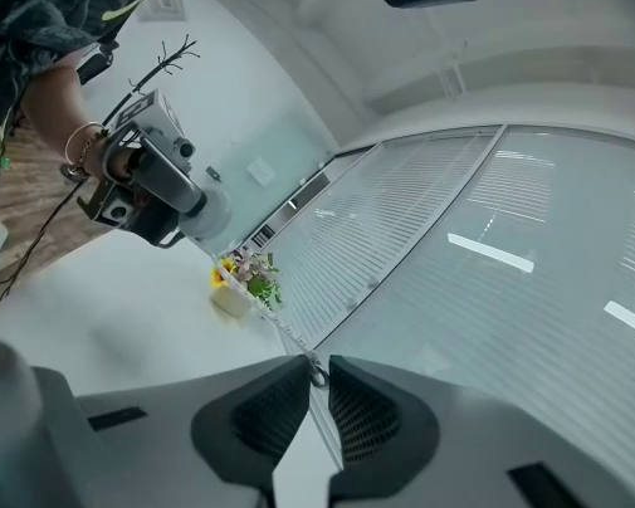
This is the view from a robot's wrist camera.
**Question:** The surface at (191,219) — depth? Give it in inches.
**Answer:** 5.7 inches.

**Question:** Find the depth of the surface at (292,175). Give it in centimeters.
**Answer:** 229.7 centimeters.

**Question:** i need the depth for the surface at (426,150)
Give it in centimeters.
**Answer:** 106.1 centimeters.

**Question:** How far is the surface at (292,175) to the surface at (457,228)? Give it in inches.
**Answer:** 83.8 inches.

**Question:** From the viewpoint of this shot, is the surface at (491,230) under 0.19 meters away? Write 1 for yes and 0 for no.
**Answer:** 0

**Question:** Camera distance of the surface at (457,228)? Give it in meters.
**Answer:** 0.536 meters.

